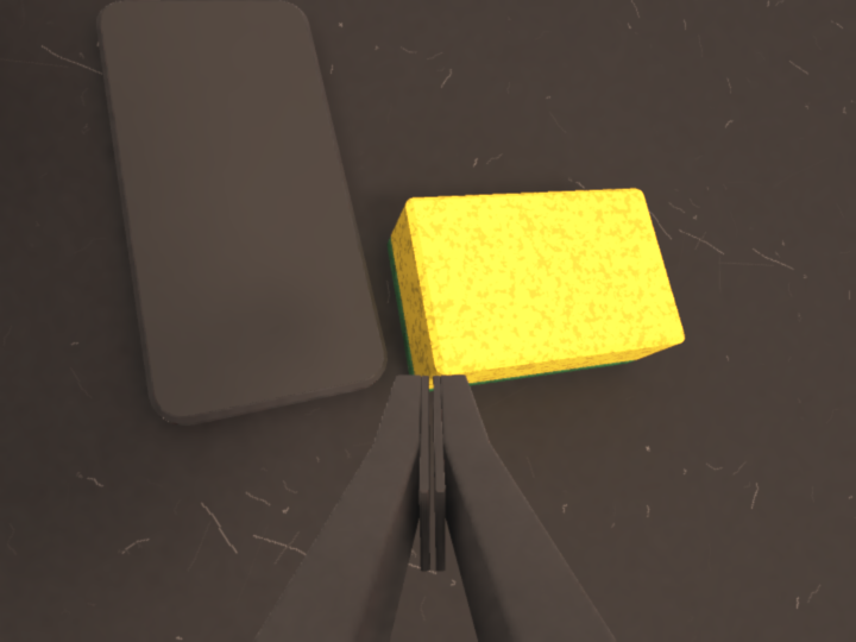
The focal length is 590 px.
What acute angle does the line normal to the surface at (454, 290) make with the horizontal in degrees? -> About 90 deg.
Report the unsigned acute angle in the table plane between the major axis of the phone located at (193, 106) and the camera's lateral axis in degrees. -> About 76 deg.
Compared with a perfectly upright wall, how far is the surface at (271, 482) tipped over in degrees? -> About 90 deg.
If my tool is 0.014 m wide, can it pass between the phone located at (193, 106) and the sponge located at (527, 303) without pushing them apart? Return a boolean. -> False
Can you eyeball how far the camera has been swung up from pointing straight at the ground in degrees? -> About 22 deg.
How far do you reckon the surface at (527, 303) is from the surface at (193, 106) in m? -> About 0.132 m.
